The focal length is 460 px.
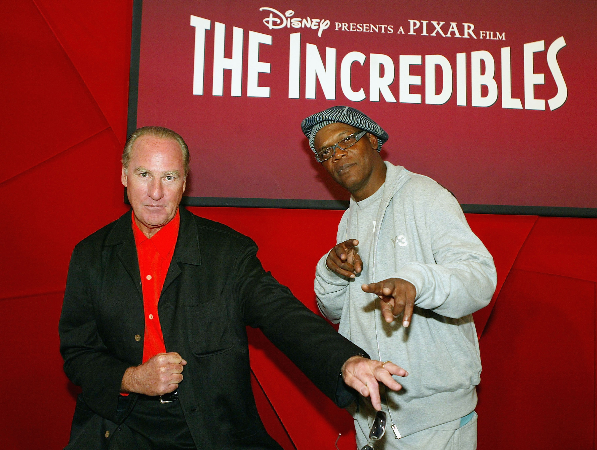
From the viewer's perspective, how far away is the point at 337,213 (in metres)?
2.32

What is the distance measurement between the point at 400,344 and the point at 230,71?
5.19 ft

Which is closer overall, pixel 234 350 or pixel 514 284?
pixel 234 350

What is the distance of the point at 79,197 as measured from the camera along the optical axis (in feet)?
7.37

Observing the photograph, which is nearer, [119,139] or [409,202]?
[409,202]

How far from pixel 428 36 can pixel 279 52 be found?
2.57 feet

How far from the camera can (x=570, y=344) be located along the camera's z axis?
2229 mm

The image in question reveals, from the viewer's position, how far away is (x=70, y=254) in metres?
2.21

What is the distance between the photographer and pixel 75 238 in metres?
2.22

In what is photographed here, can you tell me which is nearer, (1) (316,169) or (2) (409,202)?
(2) (409,202)

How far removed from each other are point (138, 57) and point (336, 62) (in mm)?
987

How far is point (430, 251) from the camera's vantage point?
1.48 meters

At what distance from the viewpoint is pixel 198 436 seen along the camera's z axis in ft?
4.49

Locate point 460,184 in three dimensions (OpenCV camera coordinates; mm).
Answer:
(813, -204, 2316)

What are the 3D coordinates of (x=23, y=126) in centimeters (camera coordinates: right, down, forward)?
(-133, -48, 223)

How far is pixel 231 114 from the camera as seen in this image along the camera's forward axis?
2311 millimetres

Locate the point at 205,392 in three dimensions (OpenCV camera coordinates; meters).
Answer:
(-0.29, 0.53, 1.44)

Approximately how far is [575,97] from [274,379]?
2108 millimetres

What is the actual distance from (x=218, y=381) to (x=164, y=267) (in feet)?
1.41

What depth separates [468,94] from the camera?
7.80 ft

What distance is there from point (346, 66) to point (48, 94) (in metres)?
1.48
